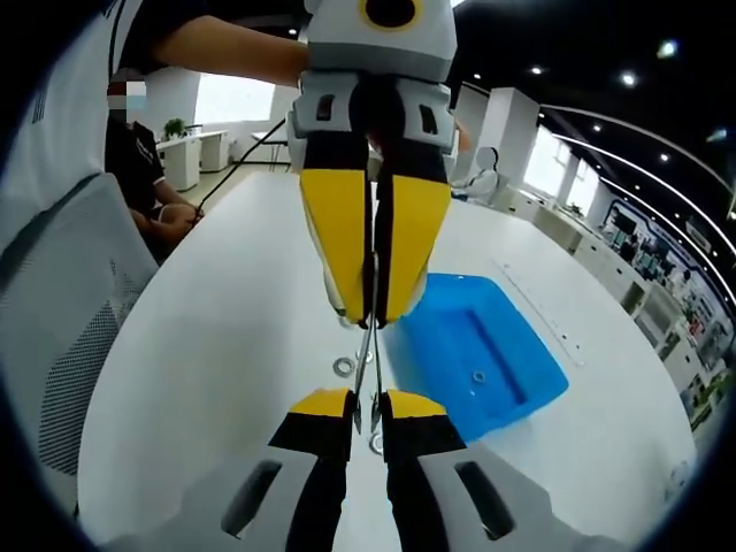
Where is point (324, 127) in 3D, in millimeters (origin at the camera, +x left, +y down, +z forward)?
(17, -59, 79)

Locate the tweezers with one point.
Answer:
(362, 368)

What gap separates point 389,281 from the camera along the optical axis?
69mm

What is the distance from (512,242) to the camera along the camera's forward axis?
0.599 m

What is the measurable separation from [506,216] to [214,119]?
4.697 metres

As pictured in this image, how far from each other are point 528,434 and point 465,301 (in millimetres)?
175

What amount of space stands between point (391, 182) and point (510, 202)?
3.855 m

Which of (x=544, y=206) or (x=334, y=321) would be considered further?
(x=544, y=206)

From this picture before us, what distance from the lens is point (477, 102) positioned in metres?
3.329

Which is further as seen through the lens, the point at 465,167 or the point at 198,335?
the point at 465,167

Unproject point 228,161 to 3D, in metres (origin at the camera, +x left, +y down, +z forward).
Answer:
(2.554, -2.155, 3.470)

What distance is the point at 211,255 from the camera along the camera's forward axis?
27.9cm

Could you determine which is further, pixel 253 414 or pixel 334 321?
pixel 334 321

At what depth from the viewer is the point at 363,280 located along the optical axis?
68mm

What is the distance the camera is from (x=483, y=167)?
201.2 centimetres

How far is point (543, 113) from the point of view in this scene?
9.541 feet

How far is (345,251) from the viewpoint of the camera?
0.069m

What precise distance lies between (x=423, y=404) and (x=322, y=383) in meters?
0.114
